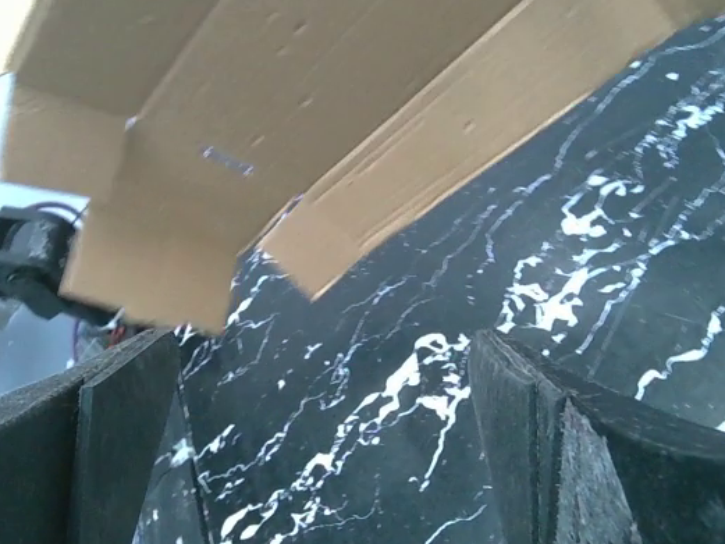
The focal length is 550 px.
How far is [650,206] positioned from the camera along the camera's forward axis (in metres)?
0.29

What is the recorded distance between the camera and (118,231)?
25.3 centimetres

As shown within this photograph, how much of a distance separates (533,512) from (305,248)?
209 mm

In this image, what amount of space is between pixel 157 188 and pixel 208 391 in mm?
239

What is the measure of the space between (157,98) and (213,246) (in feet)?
0.27

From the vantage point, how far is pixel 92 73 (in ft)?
0.67

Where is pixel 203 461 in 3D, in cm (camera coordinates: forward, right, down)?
(41.0, -12.1, 14.4)

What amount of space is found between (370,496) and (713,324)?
7.73 inches

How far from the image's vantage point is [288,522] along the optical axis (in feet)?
1.11

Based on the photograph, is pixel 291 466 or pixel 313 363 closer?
pixel 291 466

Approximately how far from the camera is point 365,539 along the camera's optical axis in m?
0.30

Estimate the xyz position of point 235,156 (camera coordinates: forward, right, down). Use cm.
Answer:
(24.8, -5.8, -5.2)

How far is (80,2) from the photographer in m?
0.18

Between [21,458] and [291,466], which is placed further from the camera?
[291,466]

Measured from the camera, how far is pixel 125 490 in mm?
113

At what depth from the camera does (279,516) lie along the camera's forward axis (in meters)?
0.34

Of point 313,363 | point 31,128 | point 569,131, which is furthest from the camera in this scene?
point 313,363

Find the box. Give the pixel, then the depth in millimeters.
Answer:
[320, 78], 225 millimeters
